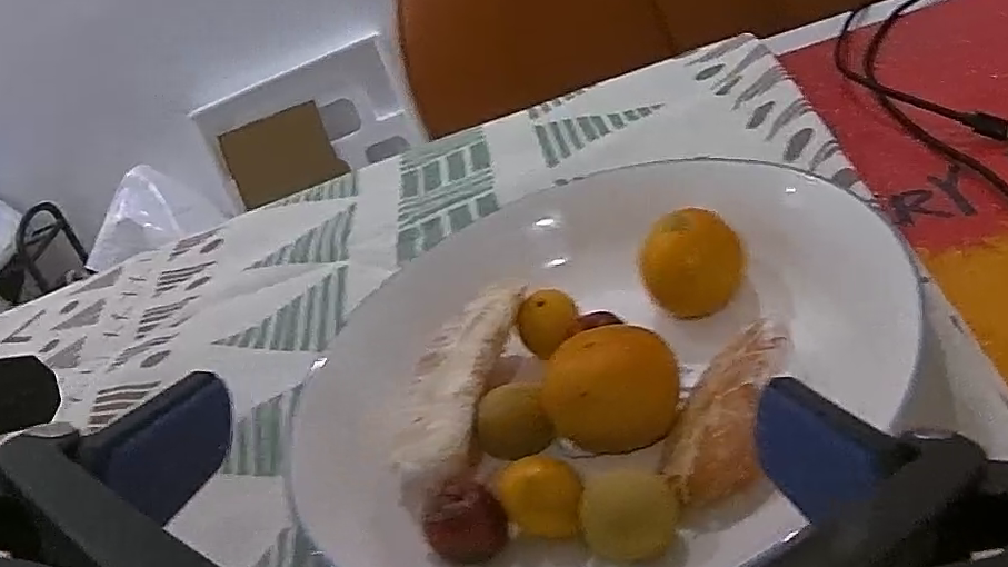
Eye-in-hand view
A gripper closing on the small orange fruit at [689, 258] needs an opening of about 1.5 in.
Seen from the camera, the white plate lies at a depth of 9.9 in.
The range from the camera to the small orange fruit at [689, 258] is 10.9 in.
